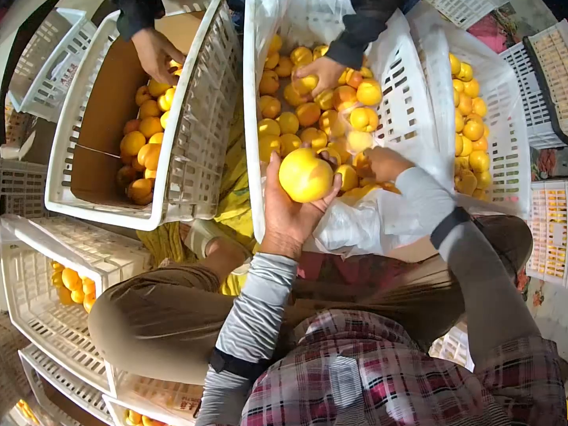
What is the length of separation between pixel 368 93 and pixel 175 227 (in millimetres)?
602

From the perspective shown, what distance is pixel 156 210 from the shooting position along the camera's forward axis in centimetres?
32.3

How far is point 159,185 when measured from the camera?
0.322 metres

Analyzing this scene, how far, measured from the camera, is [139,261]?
0.521 meters

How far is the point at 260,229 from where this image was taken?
13.50 inches

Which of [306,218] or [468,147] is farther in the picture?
[468,147]

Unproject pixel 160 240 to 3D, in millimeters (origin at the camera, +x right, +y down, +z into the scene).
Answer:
(-343, 70, 609)

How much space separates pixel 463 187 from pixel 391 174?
0.309 m

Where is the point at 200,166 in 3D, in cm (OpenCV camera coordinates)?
(-17.2, -9.7, 47.7)

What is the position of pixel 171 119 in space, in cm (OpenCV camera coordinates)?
(-16.9, -14.2, 31.7)

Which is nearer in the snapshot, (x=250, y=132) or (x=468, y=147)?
(x=250, y=132)

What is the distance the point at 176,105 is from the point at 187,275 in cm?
26.3

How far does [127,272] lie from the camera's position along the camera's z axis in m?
0.440

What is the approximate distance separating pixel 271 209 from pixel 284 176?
45mm

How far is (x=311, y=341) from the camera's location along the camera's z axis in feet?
0.993

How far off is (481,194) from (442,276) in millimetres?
397

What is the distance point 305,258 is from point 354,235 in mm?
323

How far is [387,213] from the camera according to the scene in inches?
14.93

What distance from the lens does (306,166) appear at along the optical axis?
28.6 cm

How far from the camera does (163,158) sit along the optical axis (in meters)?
0.321
